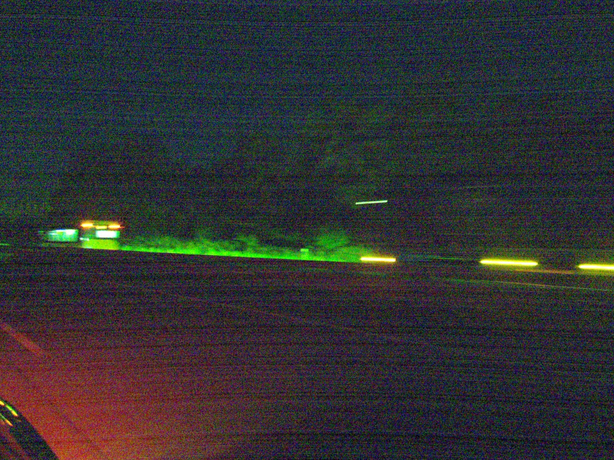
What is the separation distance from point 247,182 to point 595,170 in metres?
48.8

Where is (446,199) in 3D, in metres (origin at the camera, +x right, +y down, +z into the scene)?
(5.21, -1.11, 14.09)

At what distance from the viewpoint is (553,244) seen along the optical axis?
1168cm

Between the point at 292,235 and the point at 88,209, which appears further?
the point at 88,209

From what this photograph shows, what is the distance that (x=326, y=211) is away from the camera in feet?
153

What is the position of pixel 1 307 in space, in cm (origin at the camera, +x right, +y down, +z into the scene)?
(-654, 161, 840)

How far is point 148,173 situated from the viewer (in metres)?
67.3

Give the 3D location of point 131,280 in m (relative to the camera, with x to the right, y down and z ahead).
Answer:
(-5.81, 1.63, 12.83)

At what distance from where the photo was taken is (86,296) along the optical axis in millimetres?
9673

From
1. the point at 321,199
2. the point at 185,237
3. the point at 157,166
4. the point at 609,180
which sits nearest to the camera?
the point at 609,180

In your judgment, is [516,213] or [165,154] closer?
[516,213]

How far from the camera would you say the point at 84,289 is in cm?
1107

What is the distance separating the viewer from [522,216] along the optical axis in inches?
484

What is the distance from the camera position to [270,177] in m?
55.9

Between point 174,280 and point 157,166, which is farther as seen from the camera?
point 157,166

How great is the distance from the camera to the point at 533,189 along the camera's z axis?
12.1 metres

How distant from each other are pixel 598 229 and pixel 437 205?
5.03 meters

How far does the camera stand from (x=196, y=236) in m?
51.1

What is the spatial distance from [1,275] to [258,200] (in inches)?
1864

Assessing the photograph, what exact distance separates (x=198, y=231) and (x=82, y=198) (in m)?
25.6

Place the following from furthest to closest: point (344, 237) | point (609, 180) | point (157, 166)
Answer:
1. point (157, 166)
2. point (344, 237)
3. point (609, 180)

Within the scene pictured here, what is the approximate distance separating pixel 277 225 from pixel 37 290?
41094 mm

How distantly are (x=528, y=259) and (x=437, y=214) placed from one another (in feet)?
11.4
